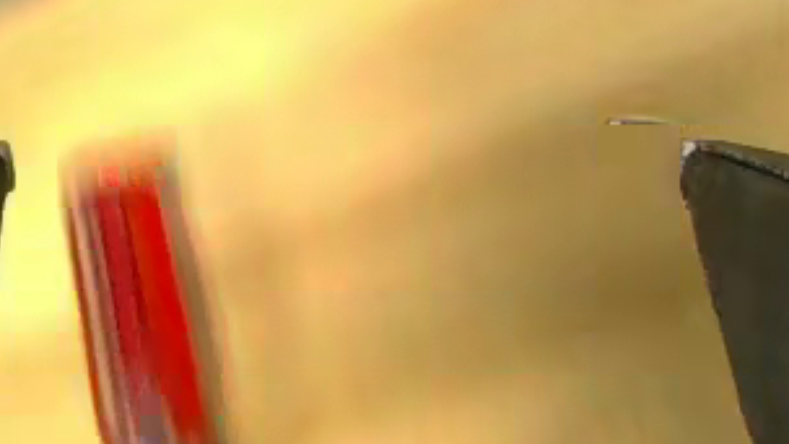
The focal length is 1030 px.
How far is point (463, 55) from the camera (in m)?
0.231
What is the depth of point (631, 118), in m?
0.208
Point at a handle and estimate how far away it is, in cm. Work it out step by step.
Pixel: (149, 359)
Opposite edges: (88, 374), (214, 353)
Apparent size = sqrt((214 - 88)^2 + (374 - 353)^2) = 128 px
Actual size: about 2.6 cm
Distance from the camera = focal length * actual size / apparent size = 1030 * 2.6 / 128 = 20.9 cm
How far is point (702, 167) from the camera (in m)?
0.104
